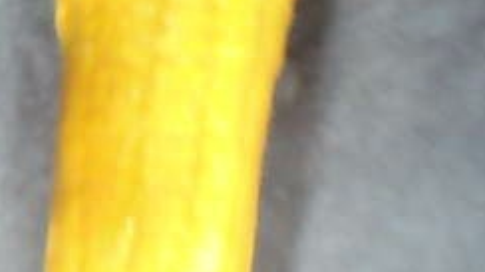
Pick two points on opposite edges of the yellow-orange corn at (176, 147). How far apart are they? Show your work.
Actual size ≈ 3.6 cm
Edge pixels: (59, 141), (263, 153)
Size in pixels = √((263 − 59)² + (153 − 141)²) = 204 px
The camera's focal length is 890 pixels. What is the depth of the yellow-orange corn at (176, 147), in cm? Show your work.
Distance = focal length × actual size ÷ size in pixels = 890 × 3.6 ÷ 204 = 15.7 cm
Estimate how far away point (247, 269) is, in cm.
16.0
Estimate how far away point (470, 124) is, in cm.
17.9
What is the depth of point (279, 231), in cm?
18.7
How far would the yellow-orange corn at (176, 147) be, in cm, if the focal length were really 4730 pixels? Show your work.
Distance = focal length × actual size ÷ size in pixels = 4730 × 3.6 ÷ 204 = 83.5 cm
